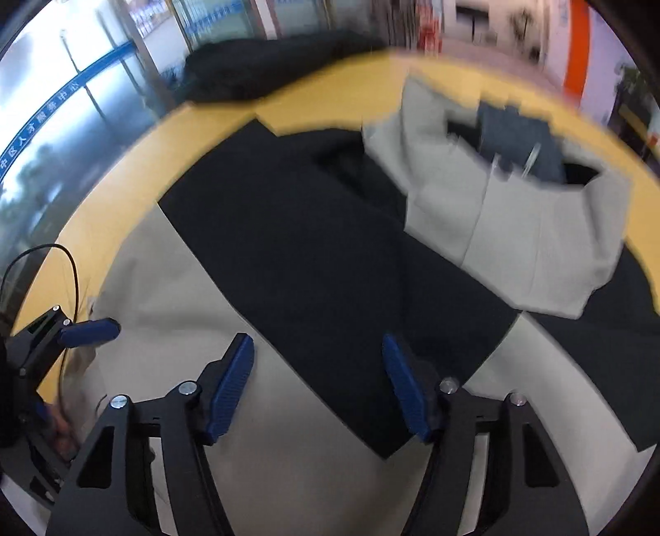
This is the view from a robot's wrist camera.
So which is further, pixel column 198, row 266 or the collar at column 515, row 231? pixel column 198, row 266
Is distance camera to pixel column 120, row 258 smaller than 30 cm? Yes
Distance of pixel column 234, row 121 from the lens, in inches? 12
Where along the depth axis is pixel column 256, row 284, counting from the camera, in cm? 14
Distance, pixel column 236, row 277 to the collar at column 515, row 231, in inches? 7
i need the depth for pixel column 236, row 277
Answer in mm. 148
